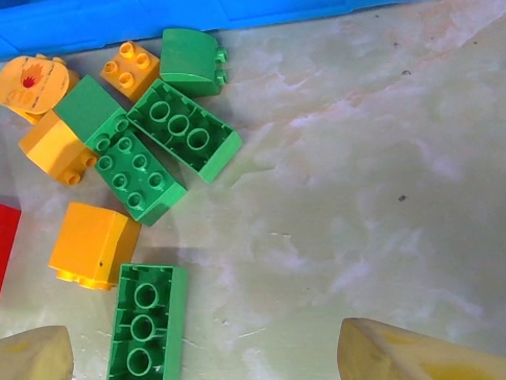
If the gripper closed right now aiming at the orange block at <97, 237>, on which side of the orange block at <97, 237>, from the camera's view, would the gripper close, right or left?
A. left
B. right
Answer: B
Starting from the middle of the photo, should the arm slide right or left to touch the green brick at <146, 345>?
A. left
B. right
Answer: A
